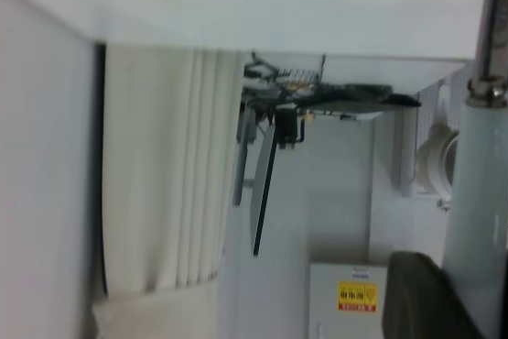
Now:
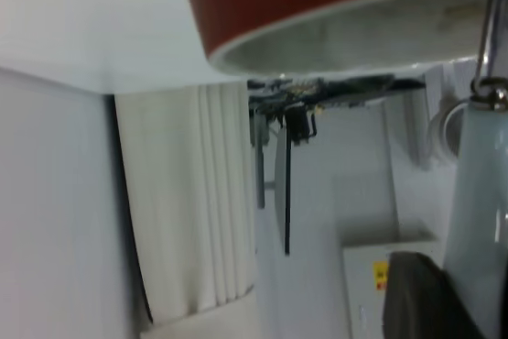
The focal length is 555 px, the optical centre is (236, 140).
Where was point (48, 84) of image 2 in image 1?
[35, 11]
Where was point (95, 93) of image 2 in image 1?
[87, 38]
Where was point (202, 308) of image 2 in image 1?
[161, 286]
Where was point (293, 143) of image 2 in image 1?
[278, 145]
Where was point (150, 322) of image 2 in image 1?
[104, 293]
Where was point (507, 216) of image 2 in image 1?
moved
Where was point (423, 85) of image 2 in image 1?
[417, 104]
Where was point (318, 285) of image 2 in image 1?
[279, 295]
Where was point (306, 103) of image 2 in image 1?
[298, 105]
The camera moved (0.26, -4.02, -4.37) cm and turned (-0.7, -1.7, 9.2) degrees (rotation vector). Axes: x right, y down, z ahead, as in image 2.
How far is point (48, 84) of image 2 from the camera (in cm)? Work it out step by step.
In image 1: (35, 11)
Lens distortion: small
Corrected for the turn = (35, 11) rotated by (0.7, 1.7, -9.2) degrees = (35, 38)
Disparity in y = 38 - 84 = -46 px
Pixels from centre = 38 - 140 = -102 px
Depth = (focal length · move down - pixels from centre · move ahead) / disparity = (555 · (-4.02) - (-102) · (-4.37)) / (-46) = (-2231.1 - 445.74) / (-46) = -2676.84 / (-46) = 58.2 cm
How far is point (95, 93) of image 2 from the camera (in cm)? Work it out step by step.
In image 1: (87, 38)
Lens distortion: small
Corrected for the turn = (87, 38) rotated by (0.7, 1.7, -9.2) degrees = (89, 56)
Disparity in y = 56 - 93 = -37 px
Pixels from centre = 56 - 140 = -84 px
Depth = (focal length · move down - pixels from centre · move ahead) / disparity = (555 · (-4.02) - (-84) · (-4.37)) / (-37) = (-2231.1 - 367.08) / (-37) = -2598.18 / (-37) = 70.2 cm
